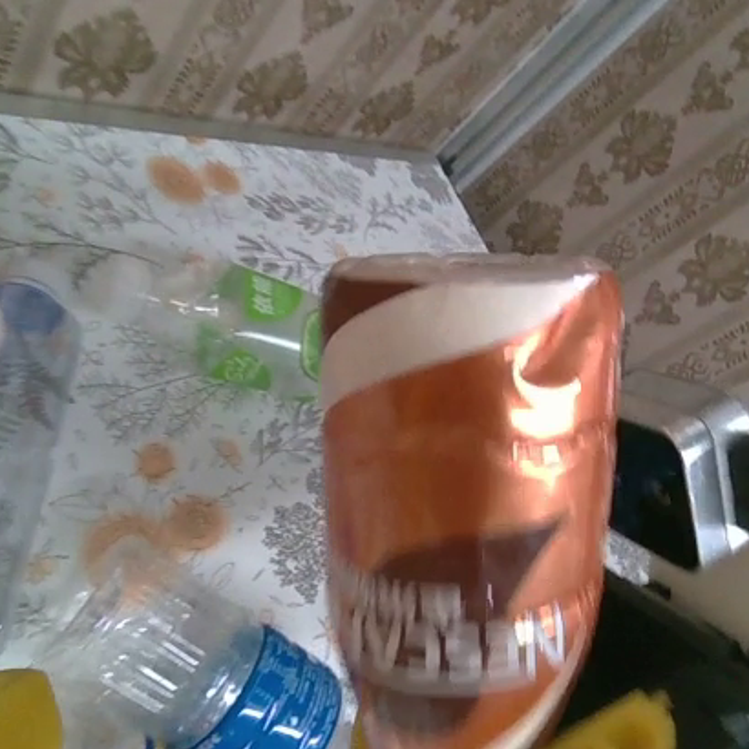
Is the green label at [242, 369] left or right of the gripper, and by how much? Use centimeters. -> Left: 9.1cm
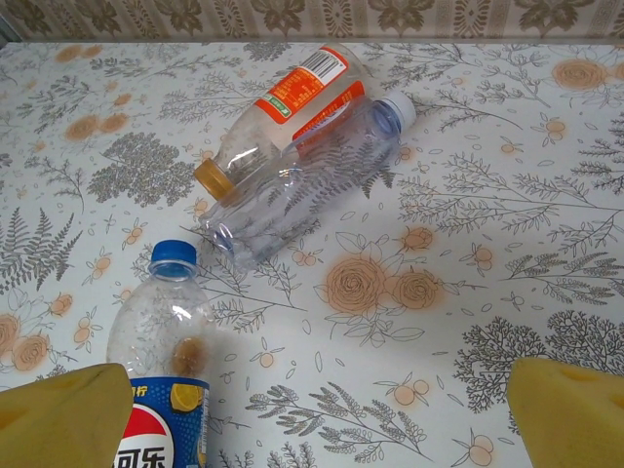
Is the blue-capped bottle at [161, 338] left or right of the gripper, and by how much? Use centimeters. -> Left: 8.8cm
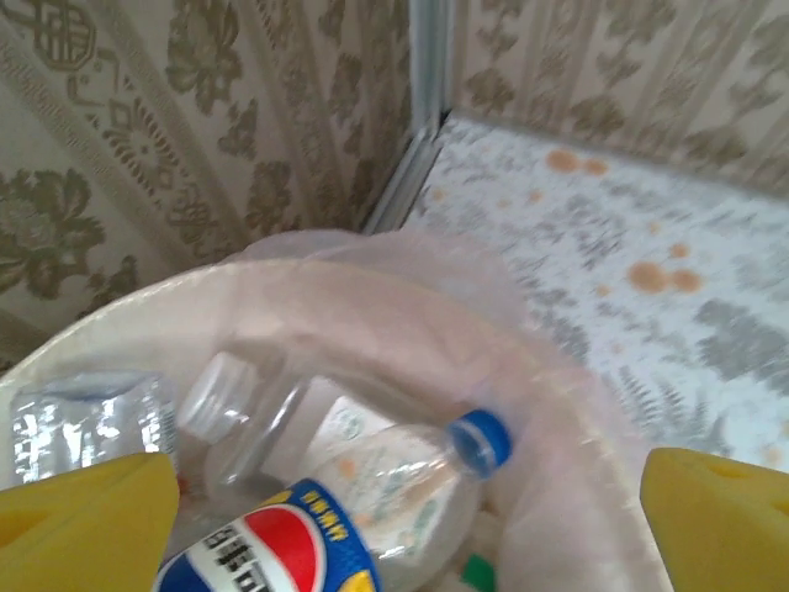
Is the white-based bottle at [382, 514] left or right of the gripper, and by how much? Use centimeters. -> Left: 1.0cm
